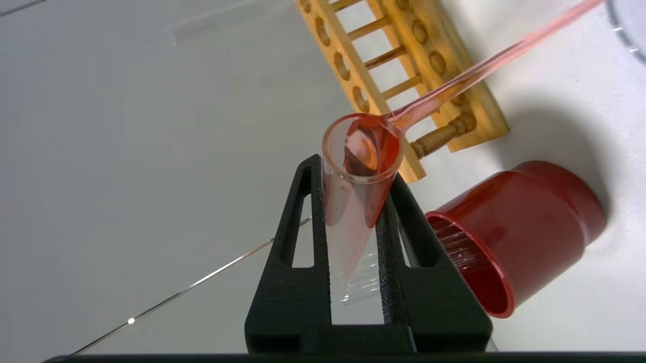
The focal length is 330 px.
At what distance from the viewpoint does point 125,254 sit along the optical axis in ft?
1.296

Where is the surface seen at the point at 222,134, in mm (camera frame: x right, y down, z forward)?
(-125, -57, 421)

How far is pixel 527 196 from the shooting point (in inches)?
8.12

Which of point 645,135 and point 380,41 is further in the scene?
point 380,41

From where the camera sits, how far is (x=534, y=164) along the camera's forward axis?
231 mm

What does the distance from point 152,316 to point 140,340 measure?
0.102 ft

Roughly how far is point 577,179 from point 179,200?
15.65 inches

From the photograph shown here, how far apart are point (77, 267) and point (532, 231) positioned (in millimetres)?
466

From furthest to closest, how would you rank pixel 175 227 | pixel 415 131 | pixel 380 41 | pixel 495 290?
pixel 175 227 > pixel 415 131 > pixel 380 41 > pixel 495 290

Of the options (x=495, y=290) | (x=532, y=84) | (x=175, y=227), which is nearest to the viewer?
(x=532, y=84)

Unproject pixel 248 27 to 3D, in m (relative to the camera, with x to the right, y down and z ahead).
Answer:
(-0.096, -0.204, 0.436)

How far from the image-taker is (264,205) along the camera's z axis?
425mm

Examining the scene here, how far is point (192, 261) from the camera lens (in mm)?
407

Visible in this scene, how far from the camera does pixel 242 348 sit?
41.0 centimetres

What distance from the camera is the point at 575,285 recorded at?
26.4 cm

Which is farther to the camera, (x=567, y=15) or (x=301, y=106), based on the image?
(x=301, y=106)

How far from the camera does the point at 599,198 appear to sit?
0.207 meters

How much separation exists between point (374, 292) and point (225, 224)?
8.63 inches

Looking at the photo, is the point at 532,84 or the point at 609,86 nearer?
the point at 609,86

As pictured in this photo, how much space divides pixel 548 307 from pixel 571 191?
6.55 inches

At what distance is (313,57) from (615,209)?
0.365 m

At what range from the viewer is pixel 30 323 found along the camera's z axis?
375mm

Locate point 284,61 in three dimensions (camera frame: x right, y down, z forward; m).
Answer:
(-0.048, -0.160, 0.440)
